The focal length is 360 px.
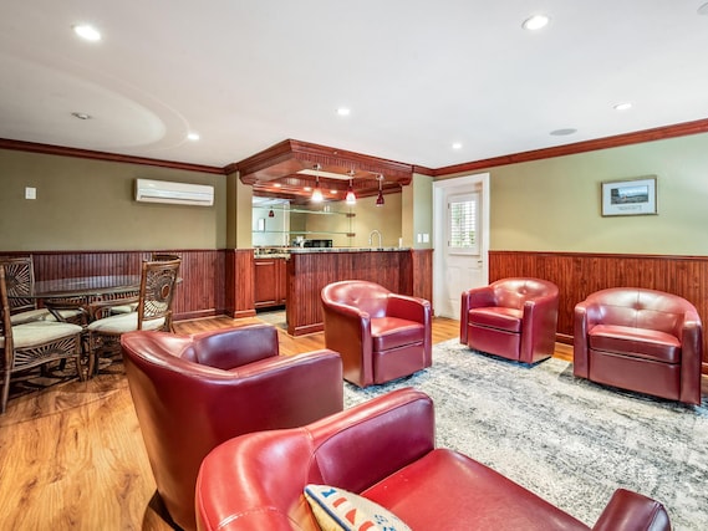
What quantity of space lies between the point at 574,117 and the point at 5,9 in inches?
159

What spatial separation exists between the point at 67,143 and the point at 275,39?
11.7 ft

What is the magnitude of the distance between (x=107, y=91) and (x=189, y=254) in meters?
2.88

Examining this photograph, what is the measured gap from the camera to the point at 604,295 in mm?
3384

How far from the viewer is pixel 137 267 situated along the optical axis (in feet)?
15.9

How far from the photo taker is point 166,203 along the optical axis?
197 inches

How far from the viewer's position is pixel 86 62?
2311mm

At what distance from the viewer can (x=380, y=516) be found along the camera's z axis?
0.70 m

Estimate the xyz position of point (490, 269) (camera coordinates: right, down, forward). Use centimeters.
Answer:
(188, 5, 500)

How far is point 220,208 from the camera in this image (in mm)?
5571

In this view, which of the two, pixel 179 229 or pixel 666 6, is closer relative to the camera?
pixel 666 6

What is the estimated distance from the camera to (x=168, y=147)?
14.1 ft

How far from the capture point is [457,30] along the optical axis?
1977 mm

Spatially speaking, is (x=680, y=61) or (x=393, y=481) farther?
(x=680, y=61)

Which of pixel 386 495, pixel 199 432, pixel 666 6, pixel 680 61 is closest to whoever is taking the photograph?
pixel 386 495

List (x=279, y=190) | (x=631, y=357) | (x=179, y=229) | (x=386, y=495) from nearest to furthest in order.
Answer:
1. (x=386, y=495)
2. (x=631, y=357)
3. (x=179, y=229)
4. (x=279, y=190)

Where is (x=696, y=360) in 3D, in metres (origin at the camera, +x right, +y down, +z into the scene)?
(2.38, 0.66, 2.55)

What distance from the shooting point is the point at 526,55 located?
223 cm

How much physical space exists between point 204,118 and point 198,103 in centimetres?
38

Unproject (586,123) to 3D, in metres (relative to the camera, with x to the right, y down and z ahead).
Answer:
(2.21, -1.35, 3.47)

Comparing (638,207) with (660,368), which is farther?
(638,207)

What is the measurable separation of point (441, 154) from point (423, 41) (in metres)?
2.73

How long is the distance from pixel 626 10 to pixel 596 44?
0.98 ft
